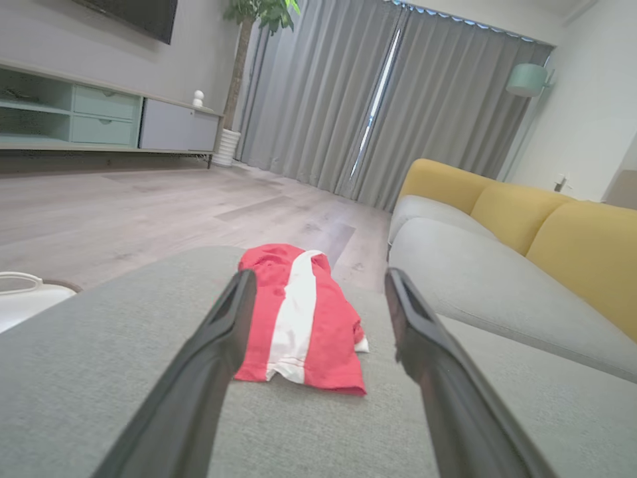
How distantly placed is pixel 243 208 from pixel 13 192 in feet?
3.652

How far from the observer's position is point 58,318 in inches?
11.04

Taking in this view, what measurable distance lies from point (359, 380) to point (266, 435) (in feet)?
0.295

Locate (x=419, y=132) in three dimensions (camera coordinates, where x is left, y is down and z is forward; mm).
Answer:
(-1088, -1152, 3552)

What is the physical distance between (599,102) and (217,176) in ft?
9.104

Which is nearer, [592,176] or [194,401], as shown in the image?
[194,401]

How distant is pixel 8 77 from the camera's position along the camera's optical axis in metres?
1.496

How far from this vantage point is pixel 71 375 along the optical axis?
8.76 inches

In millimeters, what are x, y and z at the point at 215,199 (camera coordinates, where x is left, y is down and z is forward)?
(666, -256, 2121)

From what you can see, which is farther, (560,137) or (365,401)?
(560,137)

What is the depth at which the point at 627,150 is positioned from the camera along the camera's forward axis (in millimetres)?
1594

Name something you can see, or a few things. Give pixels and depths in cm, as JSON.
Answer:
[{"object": "garment", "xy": [334, 325], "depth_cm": 30.4}, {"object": "yellow-backed sofa", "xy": [622, 265], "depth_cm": 96.2}]

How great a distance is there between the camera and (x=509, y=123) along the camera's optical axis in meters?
3.359

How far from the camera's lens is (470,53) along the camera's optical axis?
10.774 ft

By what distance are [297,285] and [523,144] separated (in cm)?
347.2

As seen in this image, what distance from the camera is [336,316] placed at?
1.030ft

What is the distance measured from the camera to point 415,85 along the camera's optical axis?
3.464 m

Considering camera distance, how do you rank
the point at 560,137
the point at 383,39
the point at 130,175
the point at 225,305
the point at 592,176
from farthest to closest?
the point at 383,39 → the point at 560,137 → the point at 130,175 → the point at 592,176 → the point at 225,305
